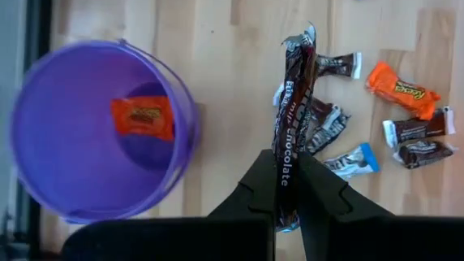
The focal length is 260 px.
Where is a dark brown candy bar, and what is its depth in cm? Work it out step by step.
Location: (418, 154)
Edges: (397, 160), (449, 146)
Apparent size = sqrt((449 - 397)**2 + (160 - 146)**2) = 54 px
Physical size ~ 6.2 cm
Depth = focal length * physical size / apparent size = 260 * 6.2 / 54 = 29.9 cm
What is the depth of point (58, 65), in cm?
22.0
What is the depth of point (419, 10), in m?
0.304
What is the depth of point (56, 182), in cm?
23.2
